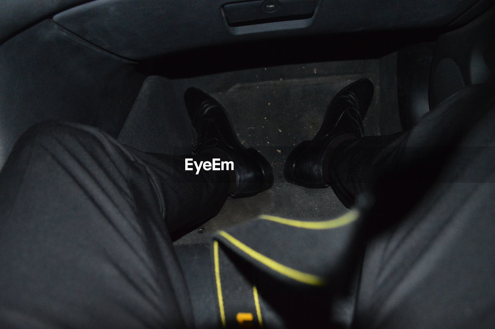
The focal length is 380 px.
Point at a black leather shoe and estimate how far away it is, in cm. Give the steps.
Pixel: (226, 144)
Edge pixels: (186, 91), (262, 191)
Span in pixels = sqrt((262 - 186)^2 + (191 - 91)^2) = 126 px
Physical span: about 27.0 cm
Distance from the camera = focal length * physical span / span in pixels = 380 * 27.0 / 126 = 81.4 cm
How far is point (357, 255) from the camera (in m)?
0.434
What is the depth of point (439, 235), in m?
0.399
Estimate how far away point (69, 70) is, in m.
0.551
